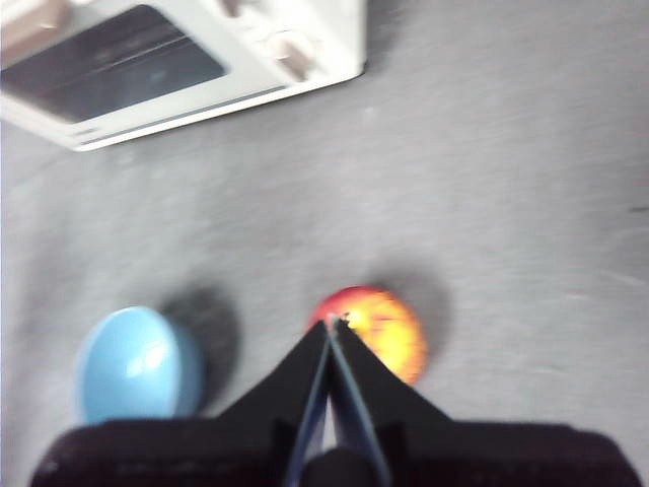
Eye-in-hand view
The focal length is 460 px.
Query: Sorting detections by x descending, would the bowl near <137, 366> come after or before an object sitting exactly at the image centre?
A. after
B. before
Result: A.
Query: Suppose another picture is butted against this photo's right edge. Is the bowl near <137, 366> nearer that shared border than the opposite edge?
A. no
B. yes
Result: A.
